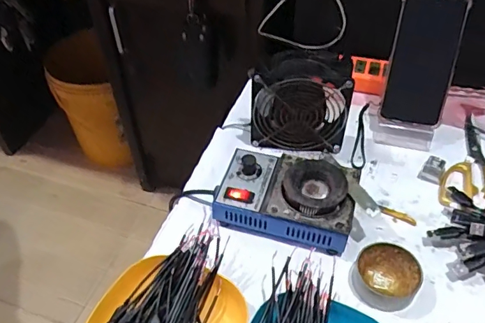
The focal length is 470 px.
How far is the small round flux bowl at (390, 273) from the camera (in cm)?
47.7
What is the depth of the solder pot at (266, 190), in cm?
52.5
